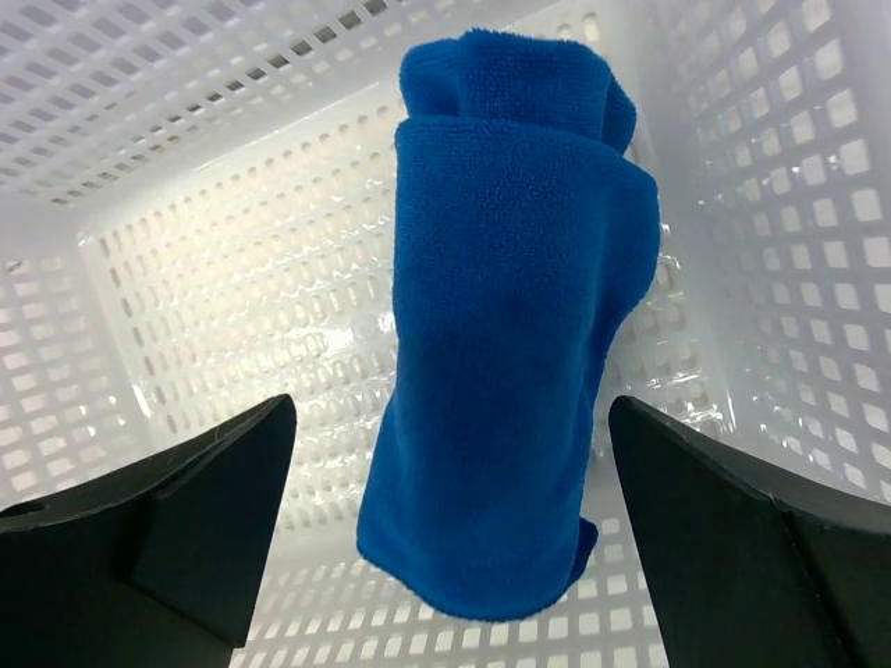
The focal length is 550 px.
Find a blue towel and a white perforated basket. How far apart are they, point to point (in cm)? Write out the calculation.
Blue towel: at (508, 320), depth ≈ 14.8 cm
White perforated basket: at (209, 251), depth ≈ 25.4 cm
Difference across the image ≈ 13.4 cm
Depth difference = 25.4 − 14.8 = 10.6 cm
Total distance = √(difference across the image² + depth difference²) = √(13.4² + 10.6²) = 17.1 cm
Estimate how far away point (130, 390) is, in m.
0.281
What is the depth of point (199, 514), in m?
0.094
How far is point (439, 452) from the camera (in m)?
0.159
